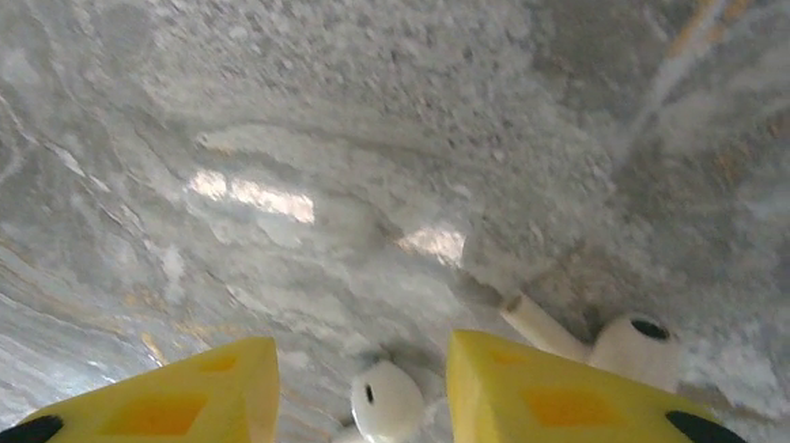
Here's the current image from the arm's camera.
the white earbud at pixel x=386, y=396 depth value: 0.110m.
the white earbud at pixel x=386, y=396 lateral position vs fingertips: Right by 0.005m.
the white earbud at pixel x=386, y=396 vertical offset from gripper line, end-effector frame: Down by 0.020m.
